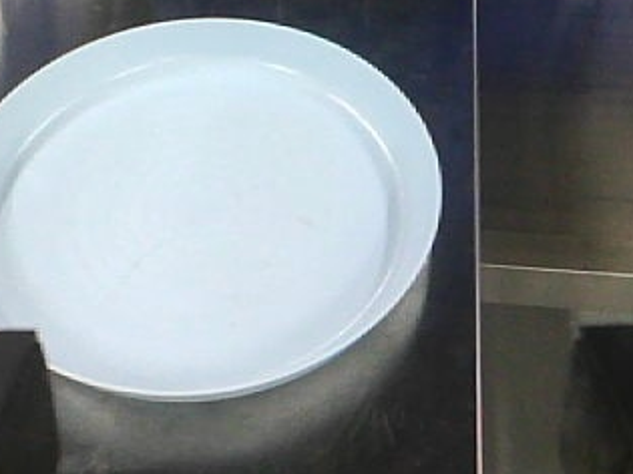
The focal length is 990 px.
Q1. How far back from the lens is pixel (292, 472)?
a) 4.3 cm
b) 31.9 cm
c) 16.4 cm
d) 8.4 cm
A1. b

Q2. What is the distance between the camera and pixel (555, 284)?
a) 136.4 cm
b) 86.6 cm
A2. b

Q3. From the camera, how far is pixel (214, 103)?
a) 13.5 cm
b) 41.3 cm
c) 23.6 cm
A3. b

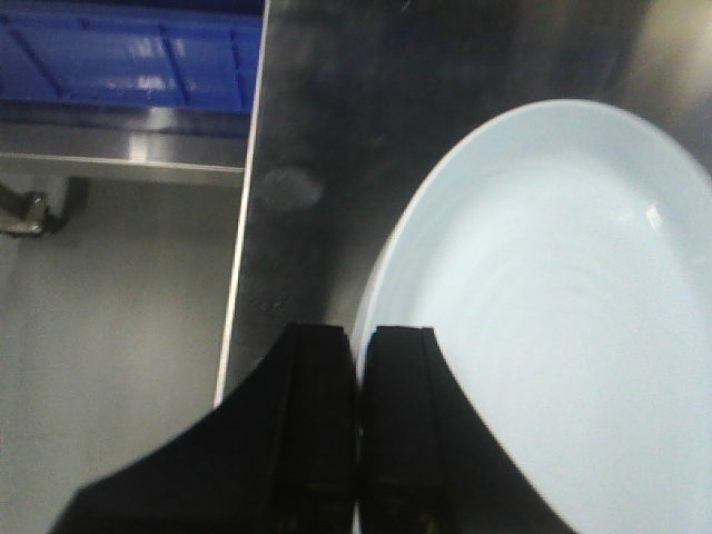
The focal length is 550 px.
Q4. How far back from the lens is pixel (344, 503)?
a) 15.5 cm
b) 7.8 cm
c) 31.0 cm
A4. b

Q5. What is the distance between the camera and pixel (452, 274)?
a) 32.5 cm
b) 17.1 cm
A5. b

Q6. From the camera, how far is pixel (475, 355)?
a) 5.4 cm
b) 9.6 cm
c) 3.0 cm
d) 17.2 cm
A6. d

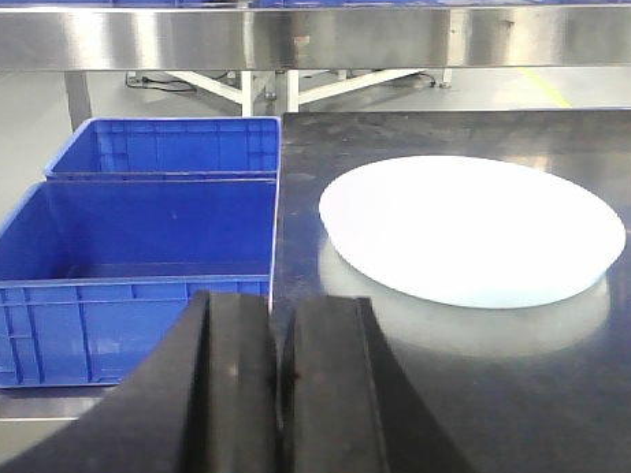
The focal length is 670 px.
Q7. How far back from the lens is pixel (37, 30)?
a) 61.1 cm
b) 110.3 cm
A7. a

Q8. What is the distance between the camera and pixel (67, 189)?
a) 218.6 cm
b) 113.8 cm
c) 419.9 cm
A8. b

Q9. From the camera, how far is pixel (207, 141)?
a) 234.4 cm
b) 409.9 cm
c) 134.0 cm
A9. c

